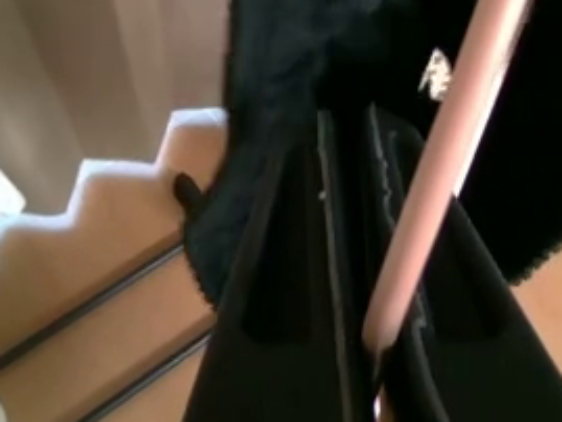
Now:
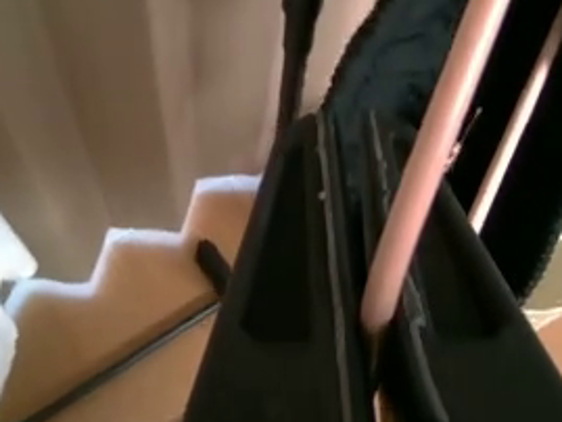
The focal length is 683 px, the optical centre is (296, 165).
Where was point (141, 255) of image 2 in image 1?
[117, 187]
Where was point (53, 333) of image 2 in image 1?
[31, 266]
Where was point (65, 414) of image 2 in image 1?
[47, 345]
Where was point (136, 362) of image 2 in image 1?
[116, 294]
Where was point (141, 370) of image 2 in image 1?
[121, 302]
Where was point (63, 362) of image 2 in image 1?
[44, 295]
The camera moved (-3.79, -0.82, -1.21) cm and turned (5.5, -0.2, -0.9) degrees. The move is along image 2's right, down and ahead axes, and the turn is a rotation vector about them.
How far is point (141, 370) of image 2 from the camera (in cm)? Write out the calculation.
In image 1: (121, 302)
Lens distortion: small
Without the rotation = (121, 302) rotated by (-5.5, 0.2, 0.9) degrees = (117, 369)
Disparity in x = 117 − 141 = -24 px
Pixels from centre = 117 − 296 = -179 px
Depth = (focal length × move right − pixels from centre × move ahead) ÷ disparity = (683 × (-3.79) − (-179) × (-1.21)) ÷ (-24) = (-2588.57 − 216.59) ÷ (-24) = -2805.16 ÷ (-24) = 116.9 cm
